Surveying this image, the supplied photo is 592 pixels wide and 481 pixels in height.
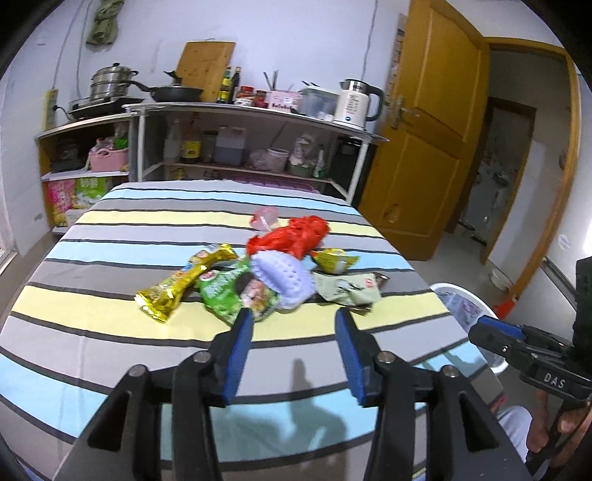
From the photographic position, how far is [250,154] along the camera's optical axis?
1161 millimetres

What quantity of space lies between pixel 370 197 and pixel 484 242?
284.9 cm

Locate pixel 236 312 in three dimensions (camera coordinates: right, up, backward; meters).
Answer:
(-0.049, -0.051, -0.193)

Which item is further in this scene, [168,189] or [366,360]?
[168,189]

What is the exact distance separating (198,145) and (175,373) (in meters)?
1.247

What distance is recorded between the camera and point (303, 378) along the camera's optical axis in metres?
0.164

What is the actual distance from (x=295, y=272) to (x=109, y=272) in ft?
0.707

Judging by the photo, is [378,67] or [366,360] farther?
[378,67]

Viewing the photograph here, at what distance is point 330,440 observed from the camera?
0.120 meters

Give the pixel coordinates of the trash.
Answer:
[258, 273]

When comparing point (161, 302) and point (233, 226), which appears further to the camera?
point (233, 226)

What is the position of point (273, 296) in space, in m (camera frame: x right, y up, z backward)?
(-0.018, -0.039, -0.207)

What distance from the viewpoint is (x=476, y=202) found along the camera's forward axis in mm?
2411

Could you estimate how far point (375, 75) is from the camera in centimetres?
106.7

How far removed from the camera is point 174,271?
0.234 meters

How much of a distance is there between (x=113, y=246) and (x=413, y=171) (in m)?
1.361

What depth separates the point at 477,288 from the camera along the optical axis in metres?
1.427

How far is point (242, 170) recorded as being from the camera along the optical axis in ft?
3.685
